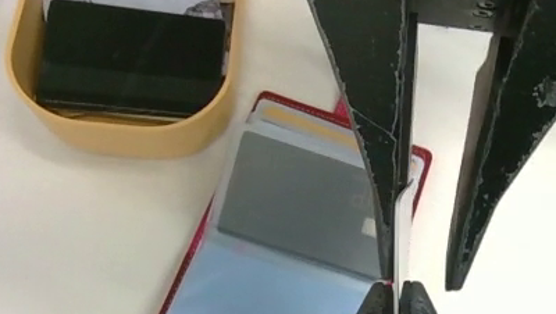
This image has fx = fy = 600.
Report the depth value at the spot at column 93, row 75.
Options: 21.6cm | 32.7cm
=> 32.7cm
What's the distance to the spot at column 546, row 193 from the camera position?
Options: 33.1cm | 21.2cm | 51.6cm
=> 33.1cm
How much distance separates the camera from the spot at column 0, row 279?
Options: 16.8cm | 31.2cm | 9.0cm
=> 31.2cm
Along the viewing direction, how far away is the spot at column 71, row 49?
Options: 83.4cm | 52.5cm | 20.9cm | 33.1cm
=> 33.1cm
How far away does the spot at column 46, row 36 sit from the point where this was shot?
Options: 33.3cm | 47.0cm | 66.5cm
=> 33.3cm
